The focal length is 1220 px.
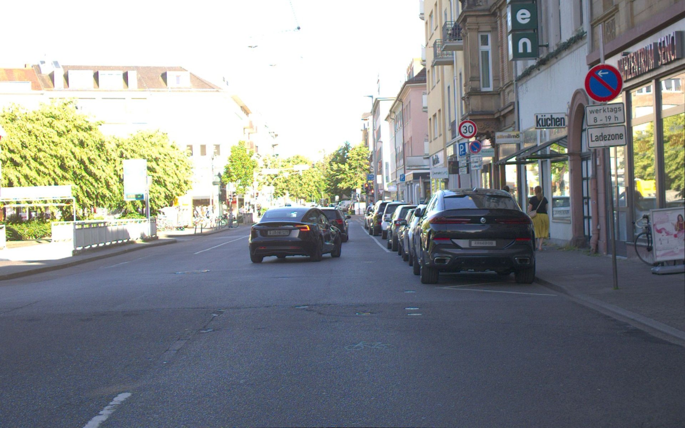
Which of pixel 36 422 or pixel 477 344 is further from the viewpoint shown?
pixel 477 344

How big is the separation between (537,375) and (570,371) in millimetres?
416

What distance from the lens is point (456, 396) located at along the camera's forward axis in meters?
9.58

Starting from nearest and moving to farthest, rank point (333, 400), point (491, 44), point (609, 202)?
point (333, 400)
point (609, 202)
point (491, 44)

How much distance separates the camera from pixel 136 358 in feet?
39.9

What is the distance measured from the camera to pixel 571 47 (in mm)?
33238

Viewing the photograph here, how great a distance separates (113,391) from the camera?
9.91m

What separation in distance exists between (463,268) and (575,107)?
1306 centimetres

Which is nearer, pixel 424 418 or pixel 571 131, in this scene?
pixel 424 418

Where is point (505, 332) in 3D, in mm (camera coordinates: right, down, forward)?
(1858, 1378, 13782)

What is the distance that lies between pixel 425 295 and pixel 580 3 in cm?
1451

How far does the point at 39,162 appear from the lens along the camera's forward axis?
66024 mm

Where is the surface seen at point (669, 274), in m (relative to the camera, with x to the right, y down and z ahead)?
(5.64, 1.10, 20.97)

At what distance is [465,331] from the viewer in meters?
13.9

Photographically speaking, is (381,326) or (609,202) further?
(609,202)

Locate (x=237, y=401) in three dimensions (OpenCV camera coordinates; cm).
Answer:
(-78, 144, 925)

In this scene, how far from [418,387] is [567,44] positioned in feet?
82.5

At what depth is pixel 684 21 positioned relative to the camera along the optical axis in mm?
21434

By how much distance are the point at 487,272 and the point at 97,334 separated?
28.1 feet

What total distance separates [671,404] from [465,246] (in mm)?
11680

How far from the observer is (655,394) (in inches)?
368

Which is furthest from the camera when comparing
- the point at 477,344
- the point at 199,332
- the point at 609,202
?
the point at 609,202

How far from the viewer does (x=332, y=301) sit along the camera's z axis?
18286 mm
